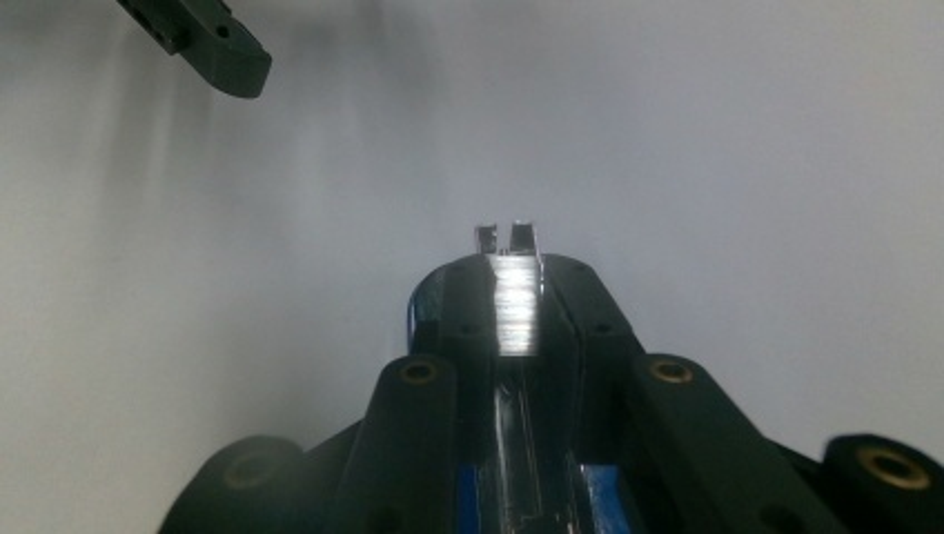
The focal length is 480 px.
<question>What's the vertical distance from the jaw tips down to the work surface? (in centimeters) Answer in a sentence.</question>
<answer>The drop is 3.5cm.</answer>
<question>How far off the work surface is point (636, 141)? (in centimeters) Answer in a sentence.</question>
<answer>It's 0.0cm up.</answer>
